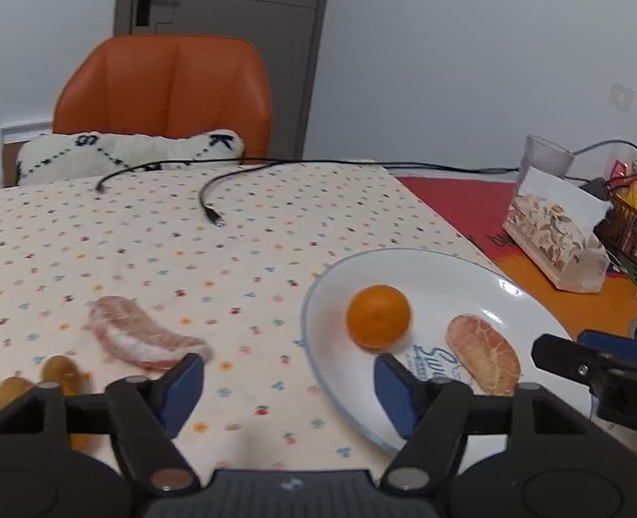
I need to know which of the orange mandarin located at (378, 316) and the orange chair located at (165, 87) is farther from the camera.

the orange chair

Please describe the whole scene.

A black gripper with blue pads reaches over a table covered by a patterned cloth, where fruit sits both on a plate and directly on the cloth. A black cable runs across the table, and a tissue packet and a clear glass stand on the right. Behind the table are a chair with a cushion, a door and a plain wall.

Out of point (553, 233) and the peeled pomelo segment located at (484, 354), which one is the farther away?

Point (553, 233).

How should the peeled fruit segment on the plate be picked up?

Grip it gently by its sides so the soft flesh isn't crushed or torn.

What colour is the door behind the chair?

Grey

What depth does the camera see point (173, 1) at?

Around 126.8 cm.

